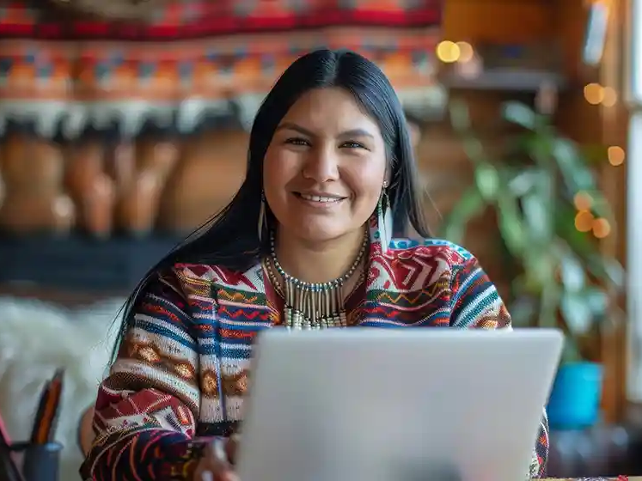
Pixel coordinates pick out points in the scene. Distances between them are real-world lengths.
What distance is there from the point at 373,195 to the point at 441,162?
221 centimetres

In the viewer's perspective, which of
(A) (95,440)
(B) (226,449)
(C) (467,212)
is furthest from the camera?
(C) (467,212)

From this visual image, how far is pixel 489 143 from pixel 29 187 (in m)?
1.59

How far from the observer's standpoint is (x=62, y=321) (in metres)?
2.32

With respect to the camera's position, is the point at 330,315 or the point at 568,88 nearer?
the point at 330,315

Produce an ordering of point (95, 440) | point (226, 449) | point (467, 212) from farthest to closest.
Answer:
point (467, 212) → point (95, 440) → point (226, 449)

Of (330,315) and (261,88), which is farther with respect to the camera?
(261,88)

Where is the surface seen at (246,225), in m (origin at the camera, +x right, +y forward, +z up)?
(-0.11, 1.42, 0.02)

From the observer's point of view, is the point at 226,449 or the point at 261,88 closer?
the point at 226,449

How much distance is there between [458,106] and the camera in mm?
3490

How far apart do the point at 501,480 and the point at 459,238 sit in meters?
2.37

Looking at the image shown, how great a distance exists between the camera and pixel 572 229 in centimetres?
309

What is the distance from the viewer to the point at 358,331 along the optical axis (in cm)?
87

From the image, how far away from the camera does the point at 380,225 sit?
144 cm

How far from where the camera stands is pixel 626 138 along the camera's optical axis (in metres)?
3.09

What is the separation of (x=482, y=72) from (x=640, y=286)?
0.86m

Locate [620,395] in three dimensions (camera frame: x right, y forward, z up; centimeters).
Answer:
(90, 307, -47)

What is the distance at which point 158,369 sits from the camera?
128cm

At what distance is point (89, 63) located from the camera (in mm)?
3444

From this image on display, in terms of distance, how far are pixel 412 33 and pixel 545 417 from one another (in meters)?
2.30

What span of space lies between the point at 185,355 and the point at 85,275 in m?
2.22

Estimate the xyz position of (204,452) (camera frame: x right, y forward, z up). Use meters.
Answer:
(-0.12, 1.01, -0.21)

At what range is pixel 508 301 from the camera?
3.24 metres
